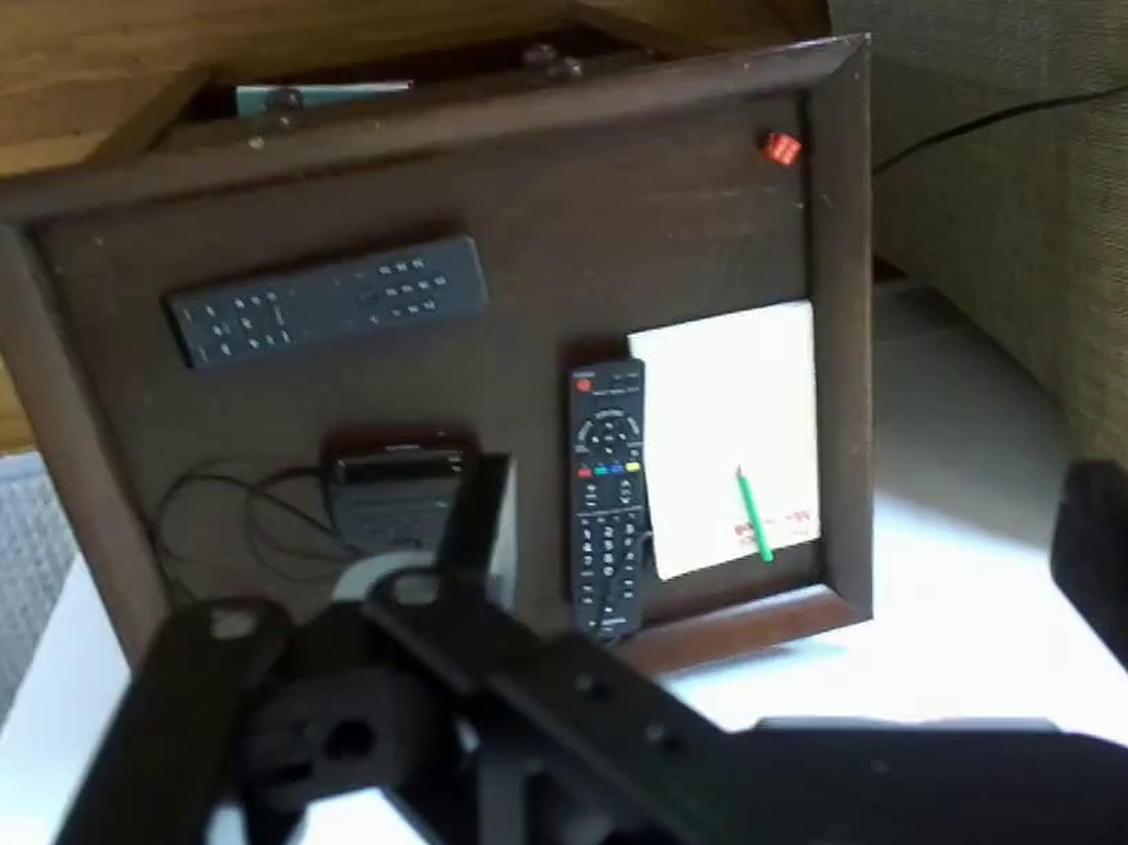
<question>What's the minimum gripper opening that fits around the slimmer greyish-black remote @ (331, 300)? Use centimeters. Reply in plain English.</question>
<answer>The width across the slimmer greyish-black remote @ (331, 300) works out to 4.5 centimeters.</answer>
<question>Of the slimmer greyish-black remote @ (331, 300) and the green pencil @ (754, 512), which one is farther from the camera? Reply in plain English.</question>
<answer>Looking at the green pencil @ (754, 512) and the slimmer greyish-black remote @ (331, 300), the one further back is the green pencil.</answer>
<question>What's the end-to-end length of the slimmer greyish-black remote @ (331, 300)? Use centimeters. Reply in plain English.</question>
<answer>Tip to tip, the slimmer greyish-black remote @ (331, 300) measures about 17.8 centimeters.</answer>
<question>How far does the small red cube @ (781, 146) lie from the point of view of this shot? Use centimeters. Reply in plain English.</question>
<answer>The distance between the lens and the small red cube @ (781, 146) is 62.0 centimeters.</answer>
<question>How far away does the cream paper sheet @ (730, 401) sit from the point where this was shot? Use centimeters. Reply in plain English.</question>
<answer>Measured from the camera, the cream paper sheet @ (730, 401) is 67.5 centimeters away.</answer>
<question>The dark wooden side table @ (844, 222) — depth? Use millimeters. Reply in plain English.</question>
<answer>Looking through the camera, the dark wooden side table @ (844, 222) is about 640 millimeters away.</answer>
